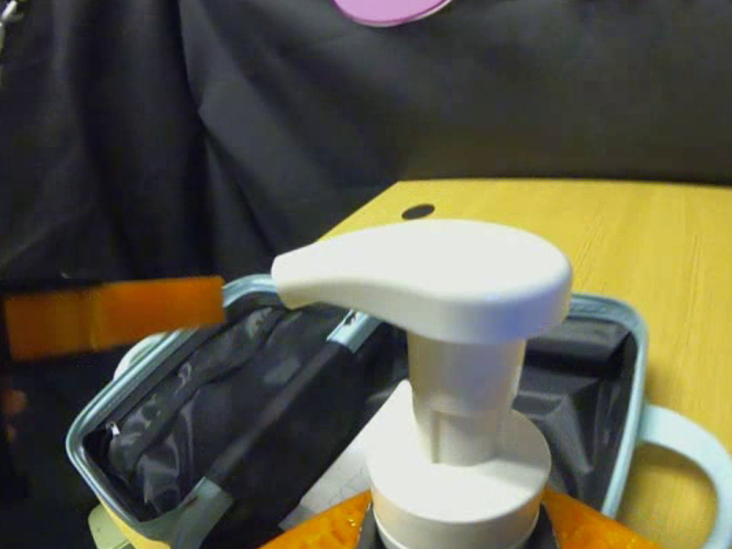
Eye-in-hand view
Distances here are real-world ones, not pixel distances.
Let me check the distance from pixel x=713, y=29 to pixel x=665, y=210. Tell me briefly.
Somewhere around 33.2cm.

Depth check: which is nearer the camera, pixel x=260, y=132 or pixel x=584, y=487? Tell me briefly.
Pixel x=584, y=487, by the look of it.

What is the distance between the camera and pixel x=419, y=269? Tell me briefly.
About 7.1cm.

